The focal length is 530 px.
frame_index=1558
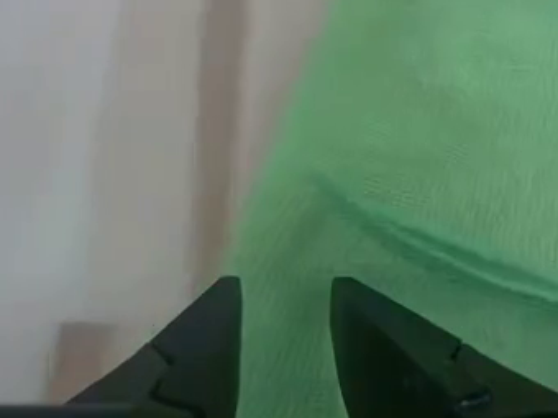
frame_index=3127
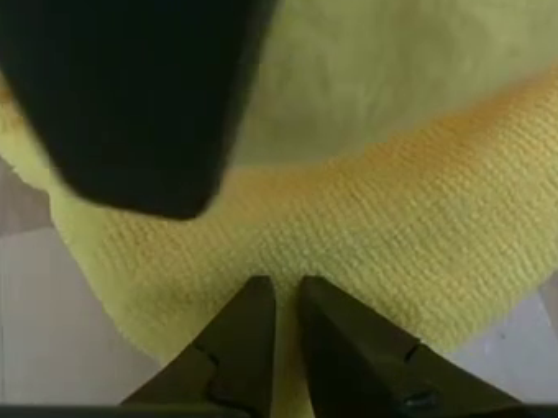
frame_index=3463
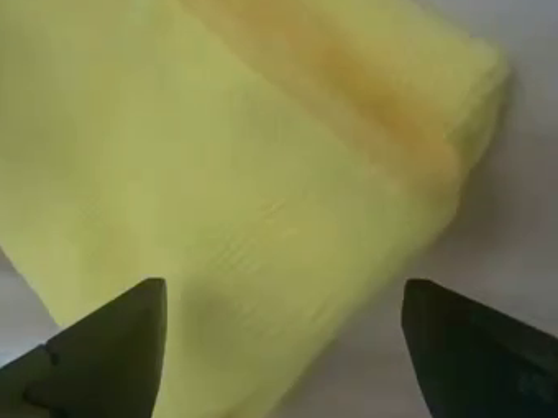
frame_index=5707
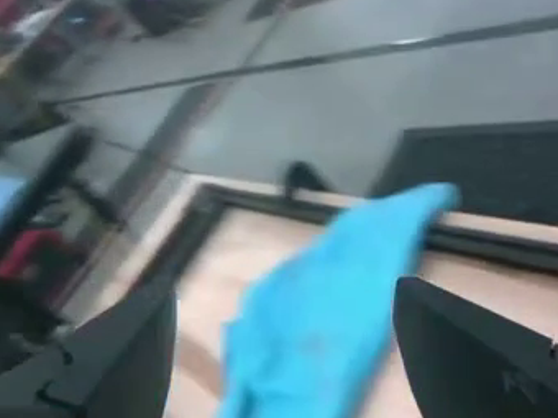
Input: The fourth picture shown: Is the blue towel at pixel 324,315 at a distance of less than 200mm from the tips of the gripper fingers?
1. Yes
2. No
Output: 2.
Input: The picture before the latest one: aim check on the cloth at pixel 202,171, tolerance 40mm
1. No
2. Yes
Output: 2.
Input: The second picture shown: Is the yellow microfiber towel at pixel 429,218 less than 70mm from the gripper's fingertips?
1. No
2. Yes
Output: 2.
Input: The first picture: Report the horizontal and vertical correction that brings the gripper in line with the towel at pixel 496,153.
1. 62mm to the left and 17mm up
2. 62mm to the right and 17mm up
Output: 2.
